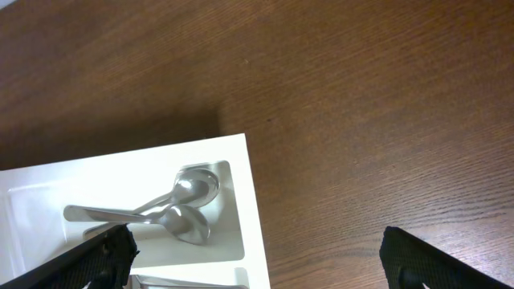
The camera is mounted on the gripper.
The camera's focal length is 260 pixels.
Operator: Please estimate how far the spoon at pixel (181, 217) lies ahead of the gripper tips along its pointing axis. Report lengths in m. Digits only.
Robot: 0.147
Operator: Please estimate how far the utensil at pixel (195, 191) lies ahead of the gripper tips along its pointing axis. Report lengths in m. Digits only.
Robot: 0.155
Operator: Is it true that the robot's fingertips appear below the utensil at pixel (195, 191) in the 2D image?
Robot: yes
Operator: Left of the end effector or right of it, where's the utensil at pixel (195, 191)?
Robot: left
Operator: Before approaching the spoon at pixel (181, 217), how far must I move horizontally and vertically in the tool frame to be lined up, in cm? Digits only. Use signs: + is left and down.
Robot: (7.9, 11.6)
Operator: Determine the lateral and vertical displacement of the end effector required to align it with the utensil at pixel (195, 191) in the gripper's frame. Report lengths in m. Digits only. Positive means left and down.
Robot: (0.063, 0.087)
